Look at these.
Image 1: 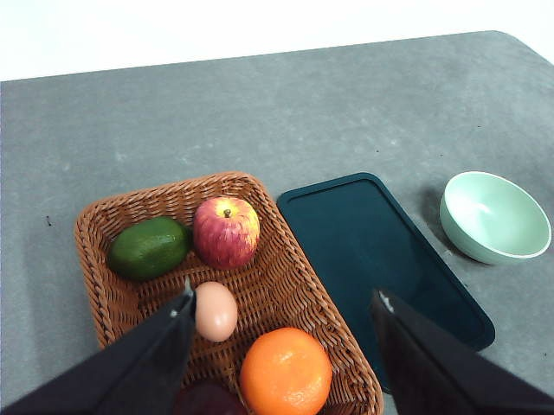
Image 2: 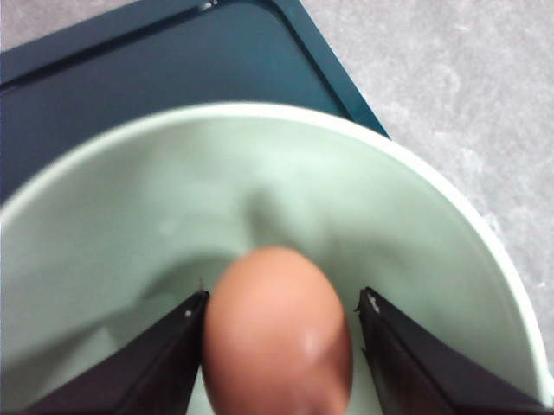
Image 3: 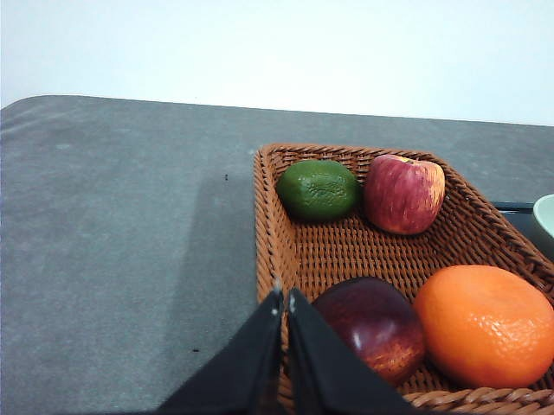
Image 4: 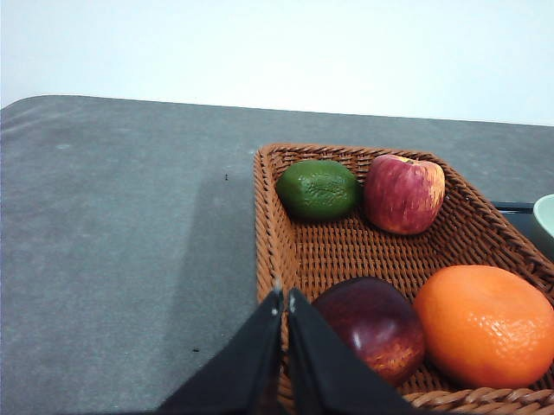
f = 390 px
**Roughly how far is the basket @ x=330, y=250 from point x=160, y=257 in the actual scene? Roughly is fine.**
Approx. 15 cm

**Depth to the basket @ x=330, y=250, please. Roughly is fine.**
Approx. 35 cm

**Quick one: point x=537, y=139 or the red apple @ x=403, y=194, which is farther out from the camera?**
Point x=537, y=139

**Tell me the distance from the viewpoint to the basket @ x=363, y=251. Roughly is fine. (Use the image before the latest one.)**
Approx. 35 cm

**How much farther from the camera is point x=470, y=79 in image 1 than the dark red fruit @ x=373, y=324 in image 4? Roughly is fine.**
63 cm

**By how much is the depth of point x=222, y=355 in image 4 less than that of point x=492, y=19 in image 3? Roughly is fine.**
59 cm

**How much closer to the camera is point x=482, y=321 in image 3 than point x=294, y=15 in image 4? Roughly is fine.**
44 cm

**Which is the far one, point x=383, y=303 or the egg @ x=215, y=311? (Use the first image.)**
The egg @ x=215, y=311

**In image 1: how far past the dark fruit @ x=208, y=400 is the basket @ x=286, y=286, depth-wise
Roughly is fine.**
Approx. 11 cm

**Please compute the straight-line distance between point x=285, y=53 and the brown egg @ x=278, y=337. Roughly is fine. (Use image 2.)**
Approx. 12 cm

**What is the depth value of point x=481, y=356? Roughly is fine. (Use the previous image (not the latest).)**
Approx. 21 cm

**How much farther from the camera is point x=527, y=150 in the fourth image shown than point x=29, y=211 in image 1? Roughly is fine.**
19 cm

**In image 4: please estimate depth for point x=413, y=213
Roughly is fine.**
Approx. 34 cm

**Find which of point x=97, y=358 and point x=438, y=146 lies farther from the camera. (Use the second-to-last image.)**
Point x=438, y=146

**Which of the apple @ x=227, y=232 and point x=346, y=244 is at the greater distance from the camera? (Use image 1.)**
Point x=346, y=244

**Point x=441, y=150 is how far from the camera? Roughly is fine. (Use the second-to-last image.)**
Approx. 62 cm

